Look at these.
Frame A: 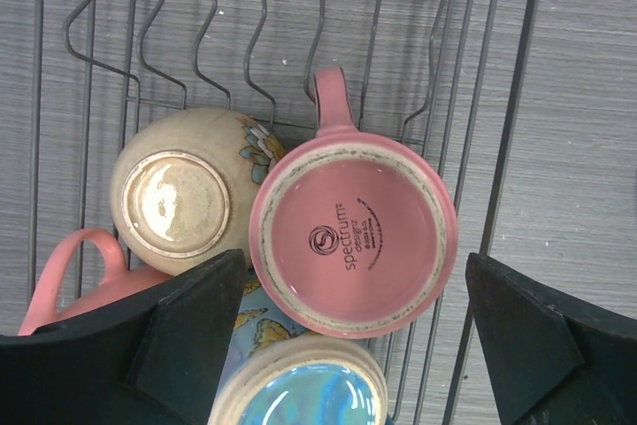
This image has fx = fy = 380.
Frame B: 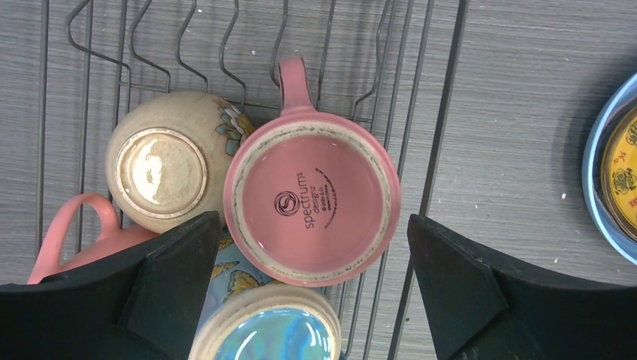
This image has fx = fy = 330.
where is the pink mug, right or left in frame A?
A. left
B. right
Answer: A
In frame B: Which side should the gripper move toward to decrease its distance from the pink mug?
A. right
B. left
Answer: B
